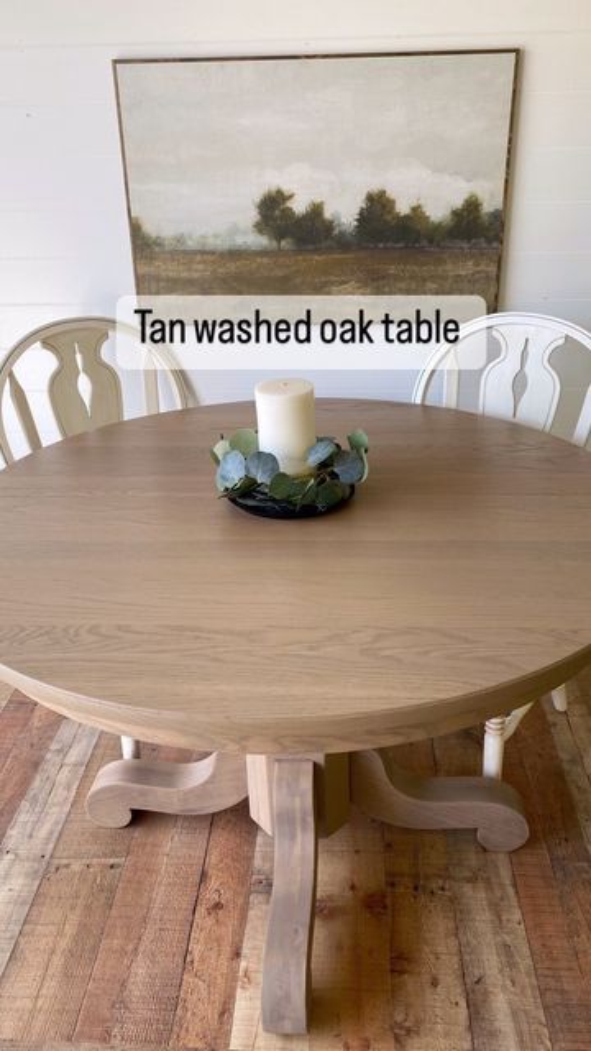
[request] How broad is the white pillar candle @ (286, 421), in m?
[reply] 0.090 m, roughly.
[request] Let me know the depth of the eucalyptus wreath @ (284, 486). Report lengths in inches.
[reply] 74.4 in, roughly.
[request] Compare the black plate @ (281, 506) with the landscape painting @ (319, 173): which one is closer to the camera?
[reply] It looks like the black plate is nearer.
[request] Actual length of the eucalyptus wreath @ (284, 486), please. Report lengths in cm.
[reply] Probably 23.9 cm.
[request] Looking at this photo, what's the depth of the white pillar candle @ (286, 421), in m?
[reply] Close to 1.911 m.
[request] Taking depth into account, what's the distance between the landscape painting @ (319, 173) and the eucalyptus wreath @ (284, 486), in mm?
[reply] My estimate is 1060 mm.
